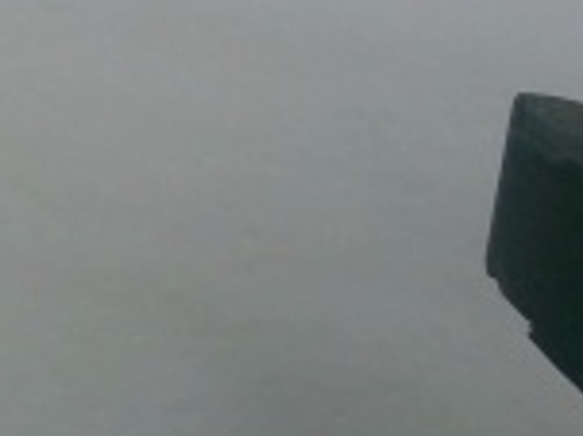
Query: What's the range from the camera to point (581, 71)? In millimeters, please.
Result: 182 mm
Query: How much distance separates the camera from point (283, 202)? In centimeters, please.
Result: 15.9 cm
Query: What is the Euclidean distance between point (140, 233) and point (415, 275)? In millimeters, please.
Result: 49 mm
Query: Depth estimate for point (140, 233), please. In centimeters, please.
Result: 15.2 cm
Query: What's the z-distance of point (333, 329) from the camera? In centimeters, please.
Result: 15.0 cm
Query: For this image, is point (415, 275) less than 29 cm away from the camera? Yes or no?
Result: yes
